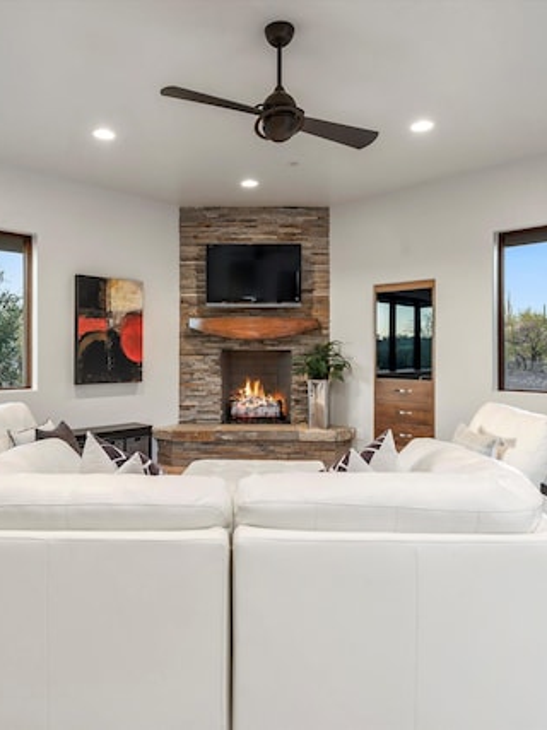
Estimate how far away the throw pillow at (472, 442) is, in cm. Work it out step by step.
Opposite edges: (454, 432), (498, 449)
True size: about 24.2 cm
Apparent size = sqrt((498 - 454)^2 + (449 - 432)^2) = 47 px
Focal length: about 550 px
Distance from the camera = focal length * true size / apparent size = 550 * 24.2 / 47 = 283.2 cm
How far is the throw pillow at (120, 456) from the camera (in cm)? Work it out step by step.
Opposite edges: (82, 443), (161, 474)
True size: about 33.0 cm
Apparent size = sqrt((161 - 82)^2 + (474 - 443)^2) = 85 px
Distance from the camera = focal length * true size / apparent size = 550 * 33.0 / 85 = 213.5 cm
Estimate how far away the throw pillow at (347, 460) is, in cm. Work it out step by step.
Opposite edges: (329, 469), (371, 469)
True size: about 15.8 cm
Apparent size = 371 - 329 = 42 px
Distance from the camera = focal length * true size / apparent size = 550 * 15.8 / 42 = 206.9 cm
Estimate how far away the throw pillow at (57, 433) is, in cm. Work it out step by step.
Opposite edges: (35, 430), (81, 446)
True size: about 28.1 cm
Apparent size = sqrt((81 - 35)^2 + (446 - 430)^2) = 49 px
Distance from the camera = focal length * true size / apparent size = 550 * 28.1 / 49 = 315.4 cm
